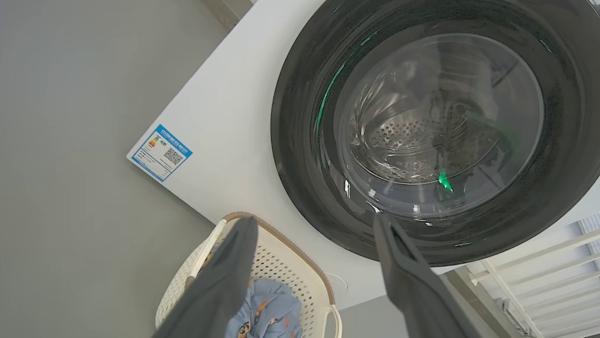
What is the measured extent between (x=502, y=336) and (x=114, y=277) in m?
2.304

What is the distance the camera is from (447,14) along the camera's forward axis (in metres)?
0.334

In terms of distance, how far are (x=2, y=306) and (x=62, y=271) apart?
70 millimetres

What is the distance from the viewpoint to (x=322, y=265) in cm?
64.2

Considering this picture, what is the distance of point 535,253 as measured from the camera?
4.945 ft

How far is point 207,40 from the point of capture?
3.189ft

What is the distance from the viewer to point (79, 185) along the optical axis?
486mm

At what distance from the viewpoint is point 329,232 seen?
528mm

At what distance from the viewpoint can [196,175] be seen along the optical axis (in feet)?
1.773

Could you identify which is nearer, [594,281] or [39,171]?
[39,171]

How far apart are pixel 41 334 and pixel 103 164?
0.268m

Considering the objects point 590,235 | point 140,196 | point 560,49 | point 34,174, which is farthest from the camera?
point 590,235

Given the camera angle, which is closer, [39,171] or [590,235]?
[39,171]

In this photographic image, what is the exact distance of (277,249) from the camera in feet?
1.925

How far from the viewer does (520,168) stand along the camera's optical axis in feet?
1.434

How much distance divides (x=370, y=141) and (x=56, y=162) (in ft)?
1.632

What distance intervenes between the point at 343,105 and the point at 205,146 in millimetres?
236

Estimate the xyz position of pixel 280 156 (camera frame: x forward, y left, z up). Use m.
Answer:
(0.453, 0.030, 0.018)

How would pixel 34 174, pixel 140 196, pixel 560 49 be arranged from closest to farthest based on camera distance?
pixel 560 49
pixel 34 174
pixel 140 196

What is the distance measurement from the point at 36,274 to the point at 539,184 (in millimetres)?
717

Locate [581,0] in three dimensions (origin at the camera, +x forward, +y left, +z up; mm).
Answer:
(288, -306, 185)

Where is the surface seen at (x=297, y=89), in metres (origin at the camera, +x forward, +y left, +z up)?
(0.393, 0.004, 0.105)

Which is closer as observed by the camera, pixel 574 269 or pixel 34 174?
pixel 34 174
